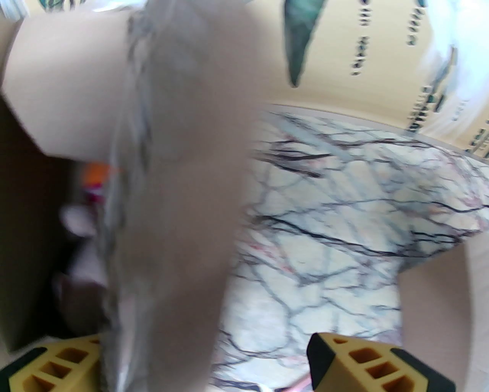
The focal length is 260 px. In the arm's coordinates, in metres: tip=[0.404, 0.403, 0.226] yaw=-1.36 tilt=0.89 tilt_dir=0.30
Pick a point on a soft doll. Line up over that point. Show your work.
Soft doll: at (78, 289)
Spot straight below the gripper: (243, 310)
Error right in the image ≈ -0.103 m
Error up in the image ≈ 0.012 m
Image right, in the arm's axes = (cos(yaw), sin(yaw)) = (cos(-1.36), sin(-1.36)) = (0.209, -0.978)
Image up, in the arm's axes = (-sin(yaw), cos(yaw)) = (0.978, 0.209)
Move = error right · image right + error up · image up = -0.103 · (0.209, -0.978) + 0.012 · (0.978, 0.209) = (-0.010, 0.103) m
New position = tip + move = (0.404, 0.403) + (-0.010, 0.103) = (0.394, 0.506) m
Length of the move = √((-0.010)² + 0.103²) = 0.103 m
Lined up to begin with (within 0.02 m)? 0.103 ≥ 0.02, so no
